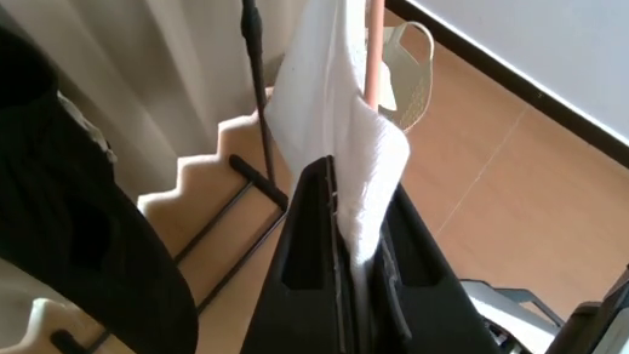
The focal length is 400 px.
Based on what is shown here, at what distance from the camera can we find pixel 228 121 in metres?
1.413

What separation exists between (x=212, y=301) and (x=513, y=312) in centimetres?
85.4

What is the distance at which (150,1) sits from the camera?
0.758 m

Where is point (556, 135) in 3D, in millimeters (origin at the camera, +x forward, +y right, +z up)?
(1498, 924, 160)

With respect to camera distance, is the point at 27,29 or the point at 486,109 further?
the point at 486,109

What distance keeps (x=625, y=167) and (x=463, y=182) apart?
2.001ft

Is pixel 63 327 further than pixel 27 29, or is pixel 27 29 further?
pixel 63 327

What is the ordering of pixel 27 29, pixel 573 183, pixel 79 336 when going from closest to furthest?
pixel 27 29 < pixel 79 336 < pixel 573 183

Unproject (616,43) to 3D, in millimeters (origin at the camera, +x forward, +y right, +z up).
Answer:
(1188, 910, 404)

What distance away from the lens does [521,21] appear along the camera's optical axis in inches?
52.68

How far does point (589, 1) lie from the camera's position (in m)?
1.157

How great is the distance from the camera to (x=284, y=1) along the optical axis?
1.167m

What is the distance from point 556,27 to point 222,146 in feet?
3.877

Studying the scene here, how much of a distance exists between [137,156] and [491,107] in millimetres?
1278

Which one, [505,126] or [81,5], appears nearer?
[81,5]

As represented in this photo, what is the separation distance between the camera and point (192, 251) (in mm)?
1283

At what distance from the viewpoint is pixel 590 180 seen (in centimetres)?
141.9

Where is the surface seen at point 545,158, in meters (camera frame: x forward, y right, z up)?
(1.458, 0.860, 0.070)

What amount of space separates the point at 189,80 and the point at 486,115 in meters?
1.106

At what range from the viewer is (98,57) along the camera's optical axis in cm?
77.8

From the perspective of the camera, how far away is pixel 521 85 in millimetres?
1505

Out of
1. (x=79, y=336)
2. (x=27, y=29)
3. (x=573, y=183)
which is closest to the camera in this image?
(x=27, y=29)

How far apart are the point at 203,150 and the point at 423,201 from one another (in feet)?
2.557
